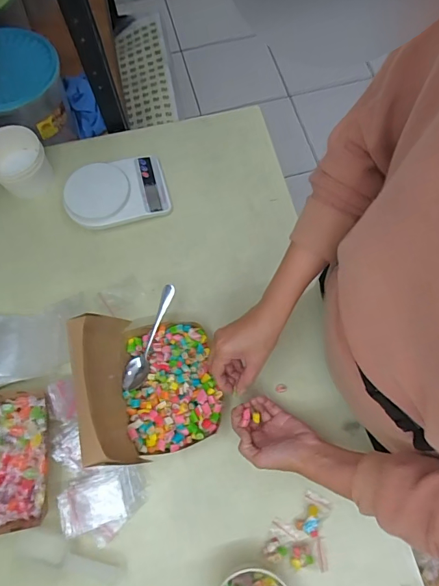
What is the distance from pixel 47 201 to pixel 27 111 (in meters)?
0.172

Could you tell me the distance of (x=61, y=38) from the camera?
3.091 feet

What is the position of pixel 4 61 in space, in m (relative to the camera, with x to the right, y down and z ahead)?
(-0.394, -0.424, 0.737)

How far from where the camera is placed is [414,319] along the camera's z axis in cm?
30.8

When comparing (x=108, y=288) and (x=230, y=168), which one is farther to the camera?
(x=230, y=168)

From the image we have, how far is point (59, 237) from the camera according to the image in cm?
69.9

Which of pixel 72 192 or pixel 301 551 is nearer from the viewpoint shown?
pixel 301 551

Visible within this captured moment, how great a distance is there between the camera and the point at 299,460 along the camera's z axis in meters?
0.491

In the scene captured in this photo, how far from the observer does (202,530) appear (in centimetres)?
56.1

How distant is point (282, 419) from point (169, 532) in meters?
0.222

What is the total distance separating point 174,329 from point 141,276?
0.409 feet

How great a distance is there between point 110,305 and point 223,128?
394 millimetres

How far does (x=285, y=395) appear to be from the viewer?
0.619m

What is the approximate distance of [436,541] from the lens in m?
0.366

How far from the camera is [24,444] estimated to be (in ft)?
1.859

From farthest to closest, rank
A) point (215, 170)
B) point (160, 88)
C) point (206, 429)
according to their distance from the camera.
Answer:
point (160, 88), point (215, 170), point (206, 429)

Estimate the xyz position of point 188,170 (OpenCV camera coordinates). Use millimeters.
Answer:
(-58, -227, 748)

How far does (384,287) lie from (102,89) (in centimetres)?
61.4

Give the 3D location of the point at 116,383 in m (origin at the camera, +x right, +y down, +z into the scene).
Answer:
(-0.152, 0.134, 0.595)

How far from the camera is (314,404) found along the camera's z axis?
614mm

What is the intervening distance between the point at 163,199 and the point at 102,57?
0.241 meters

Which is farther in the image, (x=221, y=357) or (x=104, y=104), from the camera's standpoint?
(x=104, y=104)

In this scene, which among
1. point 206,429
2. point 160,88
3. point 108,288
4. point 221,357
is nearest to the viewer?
point 221,357
